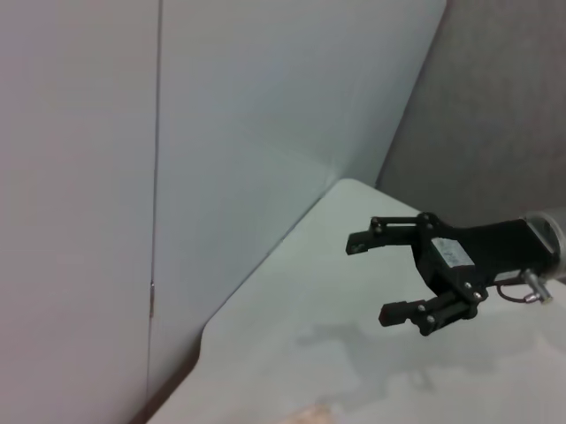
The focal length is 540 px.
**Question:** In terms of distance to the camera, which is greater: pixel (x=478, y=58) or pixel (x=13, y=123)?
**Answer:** pixel (x=478, y=58)

